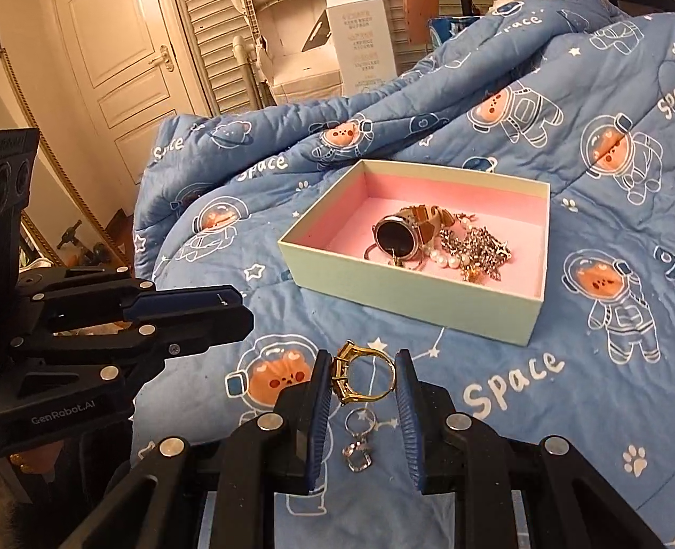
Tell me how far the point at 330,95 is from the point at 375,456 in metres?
1.290

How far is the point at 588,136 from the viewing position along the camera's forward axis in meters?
0.251

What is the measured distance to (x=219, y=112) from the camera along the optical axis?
1.393 metres

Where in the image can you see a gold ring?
(363, 373)

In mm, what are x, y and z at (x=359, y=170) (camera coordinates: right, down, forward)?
(23, -112, 341)

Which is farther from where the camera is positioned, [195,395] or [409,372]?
[195,395]

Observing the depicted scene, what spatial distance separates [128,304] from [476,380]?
0.664 ft

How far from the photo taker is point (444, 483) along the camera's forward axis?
65 mm

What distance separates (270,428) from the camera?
7.7cm

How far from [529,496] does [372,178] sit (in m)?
0.336

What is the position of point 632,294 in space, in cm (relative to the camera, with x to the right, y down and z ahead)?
(24.0, 1.7, 18.8)

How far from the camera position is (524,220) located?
0.284 m

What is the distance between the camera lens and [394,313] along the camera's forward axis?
24.5 centimetres

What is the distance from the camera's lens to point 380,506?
5.78 inches

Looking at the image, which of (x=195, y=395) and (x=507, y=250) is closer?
(x=195, y=395)

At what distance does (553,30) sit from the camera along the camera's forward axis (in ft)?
0.902

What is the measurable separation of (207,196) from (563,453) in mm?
438

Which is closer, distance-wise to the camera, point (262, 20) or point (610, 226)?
point (610, 226)
